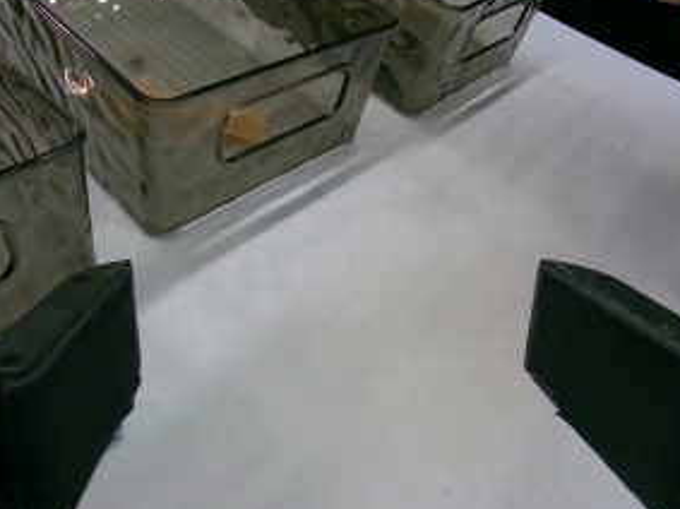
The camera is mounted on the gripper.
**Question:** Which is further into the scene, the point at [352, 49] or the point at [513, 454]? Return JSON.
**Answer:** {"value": "point at [352, 49]"}

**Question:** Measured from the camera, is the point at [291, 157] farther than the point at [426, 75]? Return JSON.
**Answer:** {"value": false}

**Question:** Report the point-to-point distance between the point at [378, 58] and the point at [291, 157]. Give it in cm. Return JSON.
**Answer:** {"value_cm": 6.9}

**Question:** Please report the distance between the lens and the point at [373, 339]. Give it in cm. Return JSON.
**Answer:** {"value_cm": 23.5}

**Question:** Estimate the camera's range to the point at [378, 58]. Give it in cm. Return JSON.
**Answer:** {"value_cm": 27.9}

